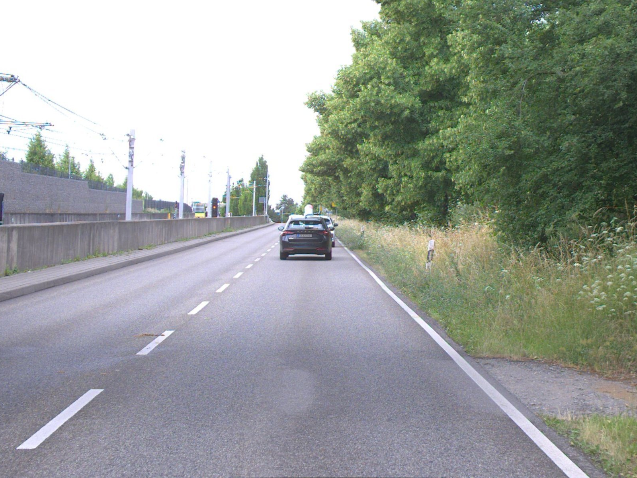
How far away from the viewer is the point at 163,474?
801 cm

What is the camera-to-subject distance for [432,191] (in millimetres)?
39636

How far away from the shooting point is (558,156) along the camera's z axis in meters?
20.9

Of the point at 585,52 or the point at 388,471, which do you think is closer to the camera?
the point at 388,471

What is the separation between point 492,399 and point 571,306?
520 cm

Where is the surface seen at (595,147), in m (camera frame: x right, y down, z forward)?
(4.25, -1.40, 20.88)

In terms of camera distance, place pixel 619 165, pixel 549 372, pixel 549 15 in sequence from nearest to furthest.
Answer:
pixel 549 372 → pixel 619 165 → pixel 549 15

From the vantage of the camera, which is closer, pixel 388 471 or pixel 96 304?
pixel 388 471

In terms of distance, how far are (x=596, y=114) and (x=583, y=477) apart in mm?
13811

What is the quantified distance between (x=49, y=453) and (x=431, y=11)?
3375cm

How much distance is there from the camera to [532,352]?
595 inches

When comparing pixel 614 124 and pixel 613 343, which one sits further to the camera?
pixel 614 124

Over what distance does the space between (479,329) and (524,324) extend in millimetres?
1023

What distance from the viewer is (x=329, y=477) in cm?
803

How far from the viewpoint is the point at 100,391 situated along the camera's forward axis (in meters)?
11.7

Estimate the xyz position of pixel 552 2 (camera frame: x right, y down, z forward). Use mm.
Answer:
(3743, -3754, 21724)

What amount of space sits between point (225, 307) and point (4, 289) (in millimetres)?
4264

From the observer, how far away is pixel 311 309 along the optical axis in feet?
72.6

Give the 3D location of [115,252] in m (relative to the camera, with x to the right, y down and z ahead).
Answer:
(-6.08, 0.41, 40.97)

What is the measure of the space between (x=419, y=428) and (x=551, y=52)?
13770 mm

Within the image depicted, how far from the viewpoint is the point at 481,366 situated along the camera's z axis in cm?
1405

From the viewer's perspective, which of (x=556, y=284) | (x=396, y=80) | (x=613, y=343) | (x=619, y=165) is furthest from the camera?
(x=396, y=80)

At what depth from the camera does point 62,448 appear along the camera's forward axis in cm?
892
